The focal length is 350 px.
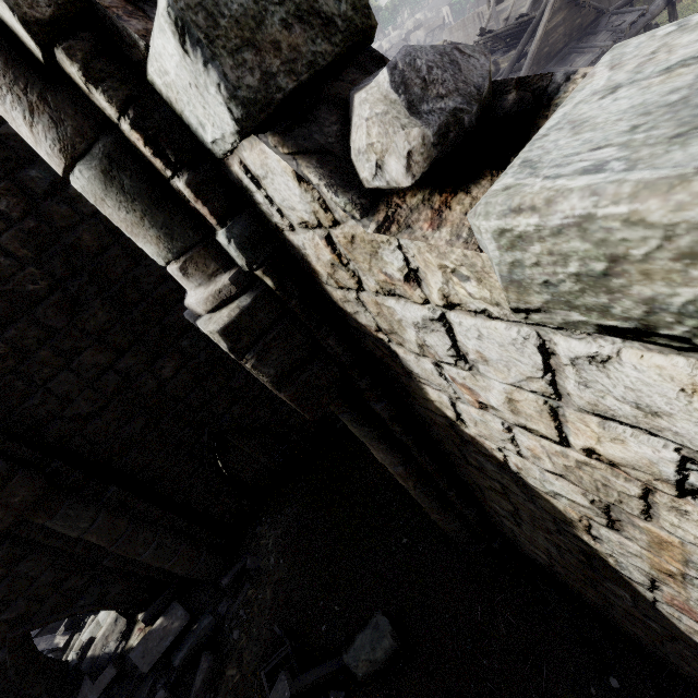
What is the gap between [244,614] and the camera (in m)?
7.15

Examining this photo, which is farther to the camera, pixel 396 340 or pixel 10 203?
pixel 10 203

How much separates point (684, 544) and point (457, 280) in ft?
5.91

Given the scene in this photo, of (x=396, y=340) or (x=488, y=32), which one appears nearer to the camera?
(x=396, y=340)

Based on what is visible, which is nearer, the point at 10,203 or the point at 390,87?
the point at 390,87

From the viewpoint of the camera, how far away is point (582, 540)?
2.80m

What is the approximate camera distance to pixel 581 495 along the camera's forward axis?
2.15m

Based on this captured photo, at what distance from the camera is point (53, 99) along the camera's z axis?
182 centimetres

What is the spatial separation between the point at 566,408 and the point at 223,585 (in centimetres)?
861

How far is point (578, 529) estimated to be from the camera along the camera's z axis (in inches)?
105

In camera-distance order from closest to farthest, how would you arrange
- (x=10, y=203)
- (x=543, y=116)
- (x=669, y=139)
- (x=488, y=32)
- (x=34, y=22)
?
(x=669, y=139) < (x=543, y=116) < (x=34, y=22) < (x=10, y=203) < (x=488, y=32)

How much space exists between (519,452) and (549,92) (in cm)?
197

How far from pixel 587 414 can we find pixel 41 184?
7.31 m

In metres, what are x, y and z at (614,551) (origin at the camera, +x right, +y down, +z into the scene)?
(1.89, 1.44, 2.49)

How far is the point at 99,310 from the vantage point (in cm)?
604

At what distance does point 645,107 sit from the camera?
0.84 m

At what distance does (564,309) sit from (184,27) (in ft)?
5.26

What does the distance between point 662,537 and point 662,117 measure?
2.06m

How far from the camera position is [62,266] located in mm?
5621

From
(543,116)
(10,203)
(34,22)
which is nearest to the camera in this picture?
(543,116)

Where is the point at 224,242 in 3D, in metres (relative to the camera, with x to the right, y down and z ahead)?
(-0.79, -0.67, 2.21)

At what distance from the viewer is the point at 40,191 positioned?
5.27 m

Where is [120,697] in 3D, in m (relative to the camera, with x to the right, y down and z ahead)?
(-4.45, 6.79, 6.80)
